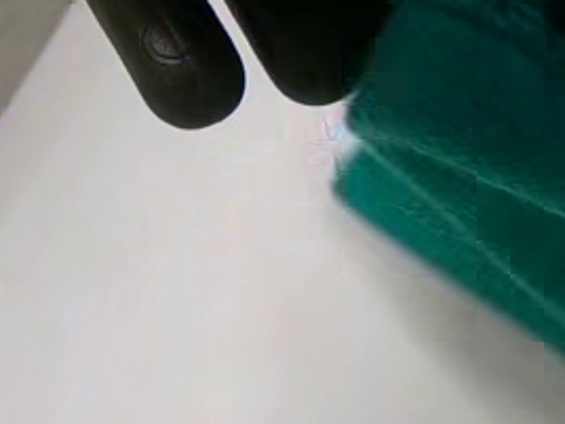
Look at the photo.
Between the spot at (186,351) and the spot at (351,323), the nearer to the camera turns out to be the spot at (351,323).
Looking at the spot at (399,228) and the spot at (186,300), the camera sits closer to the spot at (399,228).
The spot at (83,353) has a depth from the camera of 383 millimetres.
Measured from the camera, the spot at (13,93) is 688 millimetres away.
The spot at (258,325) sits 289 millimetres from the camera.
